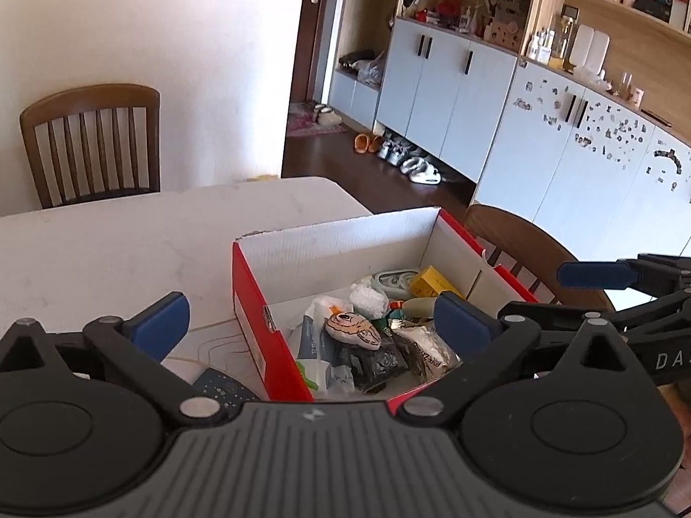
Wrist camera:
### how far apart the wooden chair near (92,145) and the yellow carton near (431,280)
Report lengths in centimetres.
108.0 centimetres.

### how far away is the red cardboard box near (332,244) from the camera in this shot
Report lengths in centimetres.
43.8 centimetres.

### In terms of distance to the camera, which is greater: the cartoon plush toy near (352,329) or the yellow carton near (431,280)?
The yellow carton.

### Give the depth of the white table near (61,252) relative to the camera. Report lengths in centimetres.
44.9 centimetres.

